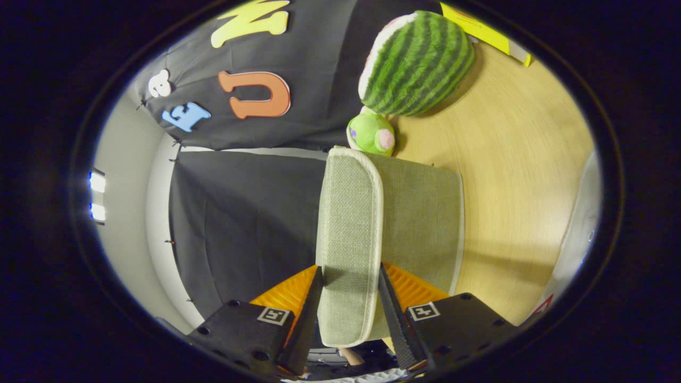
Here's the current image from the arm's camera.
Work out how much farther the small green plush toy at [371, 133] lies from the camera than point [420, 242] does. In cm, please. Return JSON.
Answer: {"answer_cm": 21.5}
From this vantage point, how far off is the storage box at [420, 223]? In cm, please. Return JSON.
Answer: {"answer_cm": 14.5}
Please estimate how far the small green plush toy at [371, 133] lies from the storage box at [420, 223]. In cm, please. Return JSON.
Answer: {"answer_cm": 28.3}
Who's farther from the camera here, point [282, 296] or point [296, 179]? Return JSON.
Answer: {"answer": "point [296, 179]"}
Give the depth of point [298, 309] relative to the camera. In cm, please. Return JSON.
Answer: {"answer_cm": 6.7}
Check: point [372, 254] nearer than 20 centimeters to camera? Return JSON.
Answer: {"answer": true}
